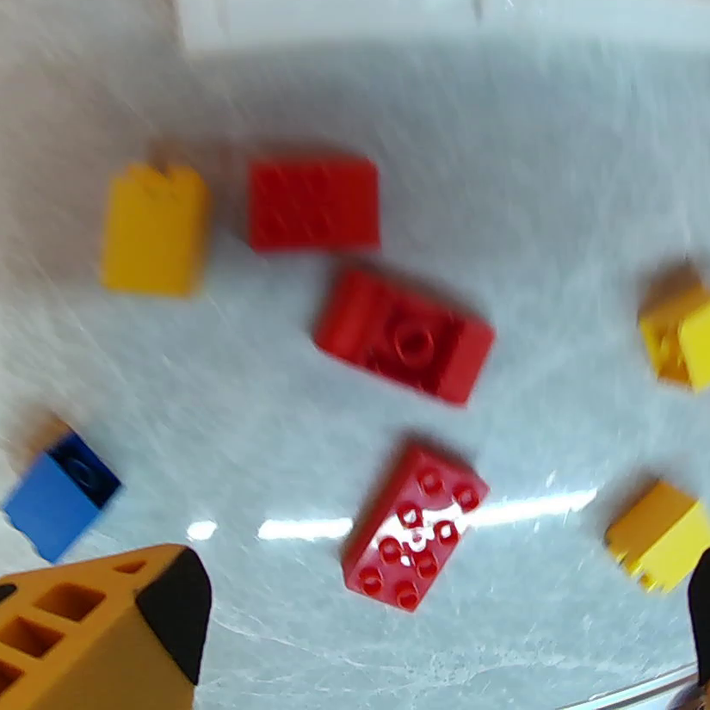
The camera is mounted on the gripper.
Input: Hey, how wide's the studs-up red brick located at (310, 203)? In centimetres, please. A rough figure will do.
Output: About 3 centimetres.
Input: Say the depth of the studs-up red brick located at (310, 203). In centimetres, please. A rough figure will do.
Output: About 19 centimetres.
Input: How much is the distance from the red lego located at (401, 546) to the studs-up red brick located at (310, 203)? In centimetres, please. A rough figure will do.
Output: About 13 centimetres.
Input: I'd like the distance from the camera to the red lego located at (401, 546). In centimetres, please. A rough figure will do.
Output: About 21 centimetres.
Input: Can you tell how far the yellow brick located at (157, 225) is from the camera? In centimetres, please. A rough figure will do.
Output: About 17 centimetres.
